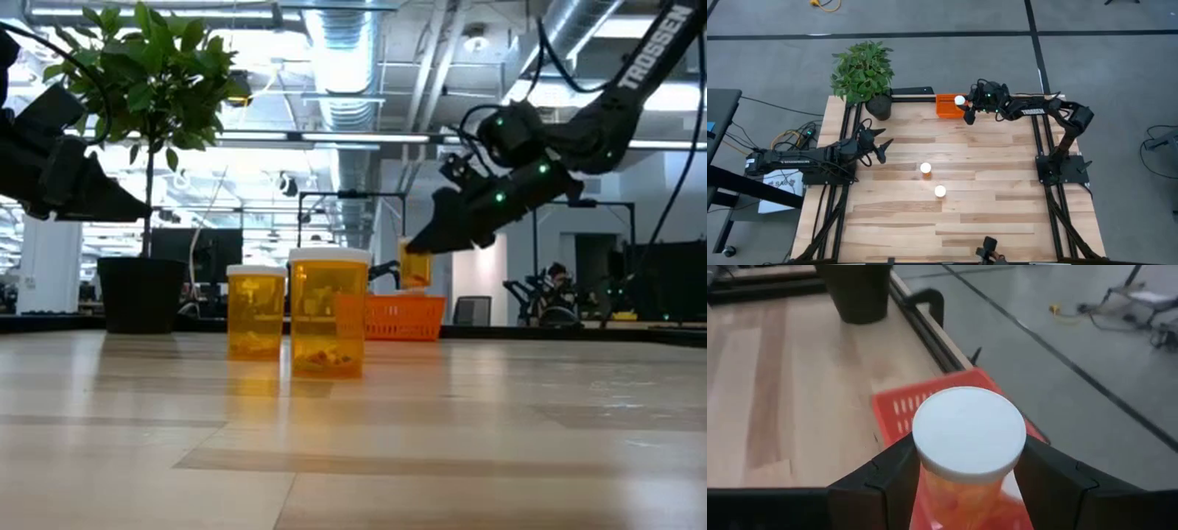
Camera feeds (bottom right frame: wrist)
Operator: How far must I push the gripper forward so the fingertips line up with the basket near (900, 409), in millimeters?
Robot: The approach-axis offset between the TCP and the basket near (900, 409) is 112mm.
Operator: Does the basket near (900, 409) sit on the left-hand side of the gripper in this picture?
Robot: Yes
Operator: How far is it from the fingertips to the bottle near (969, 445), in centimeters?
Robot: Measured at the fingertips, my distance to the bottle near (969, 445) is 2.0cm.
